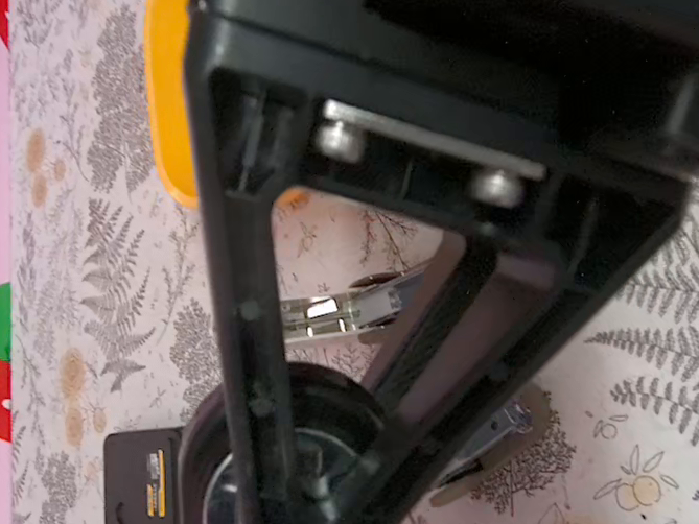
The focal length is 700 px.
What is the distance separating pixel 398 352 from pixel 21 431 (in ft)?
1.959

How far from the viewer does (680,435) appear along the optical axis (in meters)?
0.274

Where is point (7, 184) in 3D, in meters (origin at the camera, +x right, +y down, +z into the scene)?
(-0.365, -0.076, 0.721)

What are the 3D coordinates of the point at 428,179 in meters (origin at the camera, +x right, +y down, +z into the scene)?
(0.010, -0.010, 0.092)

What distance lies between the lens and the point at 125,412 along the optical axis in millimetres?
511

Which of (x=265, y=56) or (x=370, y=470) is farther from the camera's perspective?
(x=370, y=470)

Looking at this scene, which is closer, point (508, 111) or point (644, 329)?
point (508, 111)

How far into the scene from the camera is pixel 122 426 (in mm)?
511

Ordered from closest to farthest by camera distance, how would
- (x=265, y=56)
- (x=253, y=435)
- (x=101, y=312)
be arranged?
(x=265, y=56), (x=253, y=435), (x=101, y=312)

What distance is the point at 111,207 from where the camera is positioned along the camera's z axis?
21.82 inches

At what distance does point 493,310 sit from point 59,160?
60.1cm

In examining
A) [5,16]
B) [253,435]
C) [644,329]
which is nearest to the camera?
[253,435]

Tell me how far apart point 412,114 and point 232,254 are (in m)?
0.027

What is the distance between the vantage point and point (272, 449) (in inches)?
4.00

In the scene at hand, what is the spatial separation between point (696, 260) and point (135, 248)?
0.386 metres

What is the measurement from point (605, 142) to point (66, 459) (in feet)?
1.877

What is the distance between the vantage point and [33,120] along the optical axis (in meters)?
0.663

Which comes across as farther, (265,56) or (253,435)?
(253,435)

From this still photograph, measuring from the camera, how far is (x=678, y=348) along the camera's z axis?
279 millimetres

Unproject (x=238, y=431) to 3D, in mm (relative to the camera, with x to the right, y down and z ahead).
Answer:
(-16, 23, 99)

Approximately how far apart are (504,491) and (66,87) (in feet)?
1.678

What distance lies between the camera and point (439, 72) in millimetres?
80

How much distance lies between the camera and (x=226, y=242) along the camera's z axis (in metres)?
0.086
